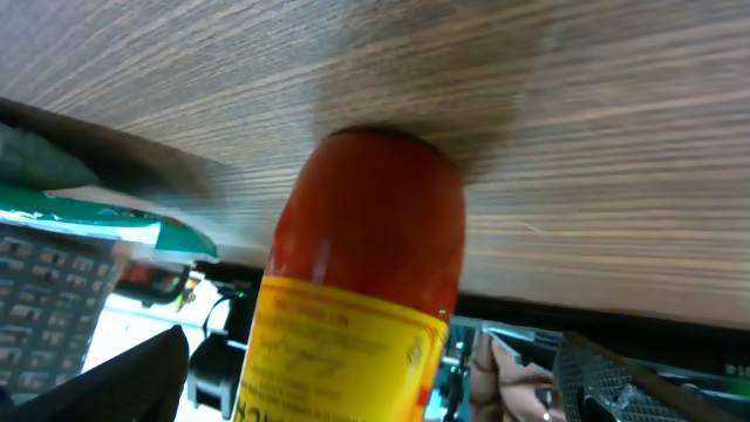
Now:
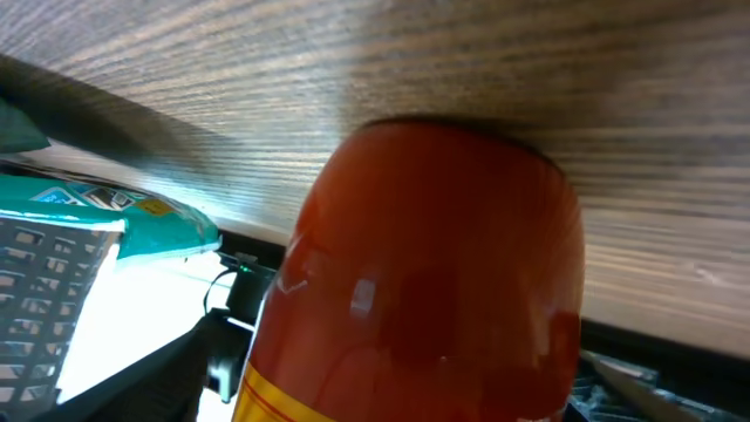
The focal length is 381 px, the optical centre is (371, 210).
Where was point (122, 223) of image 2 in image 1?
[158, 225]
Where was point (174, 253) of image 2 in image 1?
[188, 253]
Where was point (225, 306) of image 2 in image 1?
[223, 330]
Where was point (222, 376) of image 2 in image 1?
[222, 394]
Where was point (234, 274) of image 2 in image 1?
[231, 301]
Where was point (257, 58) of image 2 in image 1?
[244, 115]
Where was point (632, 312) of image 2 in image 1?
[534, 278]
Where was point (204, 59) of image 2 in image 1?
[216, 117]
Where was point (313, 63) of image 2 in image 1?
[272, 117]
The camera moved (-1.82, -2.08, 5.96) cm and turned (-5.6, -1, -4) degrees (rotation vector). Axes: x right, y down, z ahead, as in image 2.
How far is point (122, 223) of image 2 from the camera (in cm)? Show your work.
Same point in image 1: (158, 225)
Lens distortion: small
Without the rotation = (158, 225) rotated by (5.6, 1, 4) degrees = (167, 173)
Parallax in y = 173 - 223 = -50 px
Pixels from centre = 173 - 210 = -37 px
Depth = (focal length · move down - pixels from centre · move ahead) / parallax = (381 · (-2.08) - (-37) · 5.96) / (-50) = (-792.48 - (-220.52)) / (-50) = -571.96 / (-50) = 11.4 cm
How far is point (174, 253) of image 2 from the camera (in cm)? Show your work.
Same point in image 1: (188, 253)
Lens distortion: small
Without the rotation = (188, 253) rotated by (5.6, 1, 4) degrees = (196, 203)
Parallax in y = 203 - 253 = -50 px
Pixels from centre = 203 - 210 = -7 px
Depth = (focal length · move down - pixels from centre · move ahead) / parallax = (381 · (-2.08) - (-7) · 5.96) / (-50) = (-792.48 - (-41.72)) / (-50) = -750.76 / (-50) = 15.0 cm
